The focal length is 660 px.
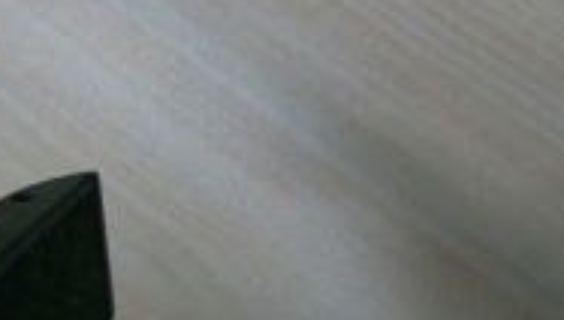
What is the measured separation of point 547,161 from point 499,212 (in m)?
0.014

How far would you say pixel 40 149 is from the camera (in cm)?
16.1

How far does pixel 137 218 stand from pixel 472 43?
3.33 inches

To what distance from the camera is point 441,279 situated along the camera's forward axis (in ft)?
0.442

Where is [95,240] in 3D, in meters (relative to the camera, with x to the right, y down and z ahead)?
(-0.025, 0.011, 0.091)

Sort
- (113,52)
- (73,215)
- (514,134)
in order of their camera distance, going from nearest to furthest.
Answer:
1. (73,215)
2. (514,134)
3. (113,52)

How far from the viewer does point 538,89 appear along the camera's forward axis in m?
0.124

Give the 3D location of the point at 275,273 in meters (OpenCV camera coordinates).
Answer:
(-0.001, 0.025, 0.146)

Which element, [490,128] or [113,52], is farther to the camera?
[113,52]

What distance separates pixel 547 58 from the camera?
0.122 m

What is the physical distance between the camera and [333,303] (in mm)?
143

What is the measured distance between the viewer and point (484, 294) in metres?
0.132

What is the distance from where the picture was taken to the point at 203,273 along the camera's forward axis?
0.152 m

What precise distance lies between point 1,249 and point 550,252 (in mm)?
100

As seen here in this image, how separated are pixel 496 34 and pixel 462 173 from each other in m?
0.028

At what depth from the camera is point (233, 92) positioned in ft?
0.473

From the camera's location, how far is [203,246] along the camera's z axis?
151 mm

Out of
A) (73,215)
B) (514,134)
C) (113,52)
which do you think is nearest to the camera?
(73,215)

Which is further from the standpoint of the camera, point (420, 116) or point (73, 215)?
point (420, 116)

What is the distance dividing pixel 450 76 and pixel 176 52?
6.0 centimetres

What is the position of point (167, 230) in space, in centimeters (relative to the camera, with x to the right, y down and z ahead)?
(-2.5, 1.6, 15.3)

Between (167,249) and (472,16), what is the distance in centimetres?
8.5
